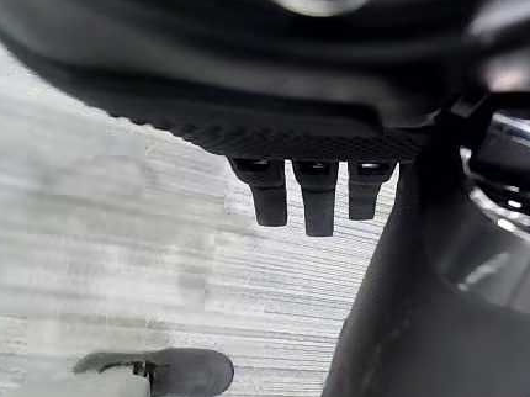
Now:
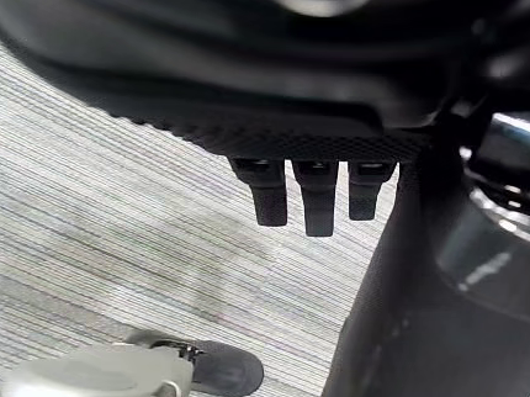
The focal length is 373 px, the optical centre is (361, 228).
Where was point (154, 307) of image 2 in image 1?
[98, 329]
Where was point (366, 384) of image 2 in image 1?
on the gripper
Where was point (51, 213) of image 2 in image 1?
out of view
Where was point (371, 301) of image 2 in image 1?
on the gripper
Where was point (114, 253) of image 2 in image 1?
[32, 285]
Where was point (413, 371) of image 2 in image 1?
on the gripper
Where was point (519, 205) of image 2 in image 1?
on the gripper
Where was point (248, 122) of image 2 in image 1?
on the gripper
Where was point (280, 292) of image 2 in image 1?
[232, 278]
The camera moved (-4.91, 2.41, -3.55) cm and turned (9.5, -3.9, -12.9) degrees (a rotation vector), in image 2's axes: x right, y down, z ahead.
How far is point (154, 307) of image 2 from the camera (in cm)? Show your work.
Match in image 1: (98, 329)
Lens distortion: small
Corrected for the turn = (98, 329) rotated by (-9.5, 3.9, 12.9) degrees = (101, 332)
Disparity in x = 101 - 154 = -53 px
Pixels from centre = 101 - 361 = -260 px
Depth = (focal length * move right - pixels from centre * move ahead) / disparity = (373 * (-4.91) - (-260) * (-3.55)) / (-53) = (-1831.43 - 923) / (-53) = -2754.43 / (-53) = 52.0 cm
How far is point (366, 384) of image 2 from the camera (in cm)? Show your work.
Match in image 1: it moves with the camera, so can't triangulate
Estimated depth: about 7.7 cm
